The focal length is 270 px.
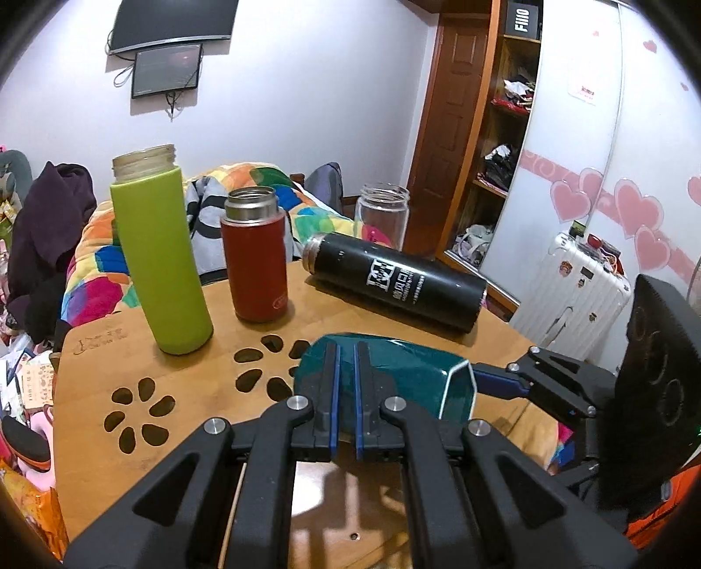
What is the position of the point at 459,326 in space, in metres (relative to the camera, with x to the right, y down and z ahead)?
(0.112, 0.045, 0.263)

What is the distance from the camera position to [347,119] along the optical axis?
181.6 cm

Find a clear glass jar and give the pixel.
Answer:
(384, 215)

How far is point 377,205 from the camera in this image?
0.31 m

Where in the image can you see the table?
(110,350)

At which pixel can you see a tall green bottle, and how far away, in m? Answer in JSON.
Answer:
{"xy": [160, 258], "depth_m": 0.167}

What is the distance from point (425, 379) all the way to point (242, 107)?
180.5cm

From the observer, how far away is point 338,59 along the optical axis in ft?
4.74

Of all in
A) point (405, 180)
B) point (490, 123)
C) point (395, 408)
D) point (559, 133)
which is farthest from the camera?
point (405, 180)

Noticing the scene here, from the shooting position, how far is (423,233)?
7.156 feet

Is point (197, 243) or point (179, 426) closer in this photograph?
point (179, 426)

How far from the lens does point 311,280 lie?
0.34 metres

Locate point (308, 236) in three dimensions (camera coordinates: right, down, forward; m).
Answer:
(-0.106, -0.116, 0.653)

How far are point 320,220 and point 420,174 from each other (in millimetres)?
2079

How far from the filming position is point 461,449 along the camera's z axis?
2.42 inches

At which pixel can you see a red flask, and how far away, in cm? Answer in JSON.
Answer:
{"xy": [256, 258], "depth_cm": 22.5}

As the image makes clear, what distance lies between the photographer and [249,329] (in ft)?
0.84

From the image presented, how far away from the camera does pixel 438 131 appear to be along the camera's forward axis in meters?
2.06

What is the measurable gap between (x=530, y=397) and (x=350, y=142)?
7.220 feet

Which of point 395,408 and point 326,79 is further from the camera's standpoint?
point 326,79

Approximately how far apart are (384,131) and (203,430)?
97.04 inches

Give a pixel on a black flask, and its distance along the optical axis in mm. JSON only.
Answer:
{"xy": [394, 280], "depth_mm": 273}
